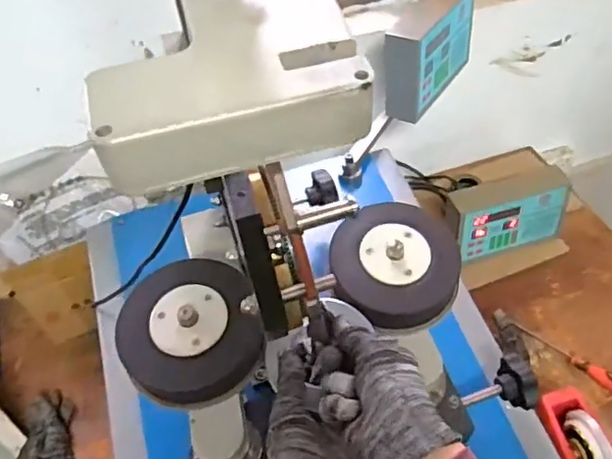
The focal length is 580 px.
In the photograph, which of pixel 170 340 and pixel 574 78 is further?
pixel 574 78

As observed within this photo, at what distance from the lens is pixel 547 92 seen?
47.98 inches

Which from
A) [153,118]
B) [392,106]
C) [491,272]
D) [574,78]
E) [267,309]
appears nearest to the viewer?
[153,118]

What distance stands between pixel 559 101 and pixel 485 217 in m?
0.430

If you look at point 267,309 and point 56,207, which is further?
point 56,207

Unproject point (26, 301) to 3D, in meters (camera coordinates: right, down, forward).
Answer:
(-0.441, 0.112, 0.947)

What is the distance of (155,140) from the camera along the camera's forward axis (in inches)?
8.55

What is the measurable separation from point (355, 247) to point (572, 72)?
0.883 metres

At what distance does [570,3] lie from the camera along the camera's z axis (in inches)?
43.41

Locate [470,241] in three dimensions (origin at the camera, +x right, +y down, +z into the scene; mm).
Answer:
(300, 22, 1036)

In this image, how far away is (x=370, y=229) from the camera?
1.934 feet

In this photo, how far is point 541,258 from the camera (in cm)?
107.5

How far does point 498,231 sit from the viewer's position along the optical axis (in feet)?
3.416

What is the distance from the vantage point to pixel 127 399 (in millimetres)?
712

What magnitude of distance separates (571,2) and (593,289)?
569mm

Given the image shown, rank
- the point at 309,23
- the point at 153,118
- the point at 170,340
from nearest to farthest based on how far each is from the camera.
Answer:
the point at 153,118 → the point at 309,23 → the point at 170,340

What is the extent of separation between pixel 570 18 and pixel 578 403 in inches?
29.72

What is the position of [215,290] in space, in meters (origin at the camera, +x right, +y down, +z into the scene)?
(-0.087, 0.058, 0.566)

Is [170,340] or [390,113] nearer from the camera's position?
[170,340]

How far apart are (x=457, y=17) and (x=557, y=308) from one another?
1.763 ft

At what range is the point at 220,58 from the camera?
23.3 cm

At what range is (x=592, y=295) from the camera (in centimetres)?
101.0

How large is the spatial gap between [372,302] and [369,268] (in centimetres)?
3.3
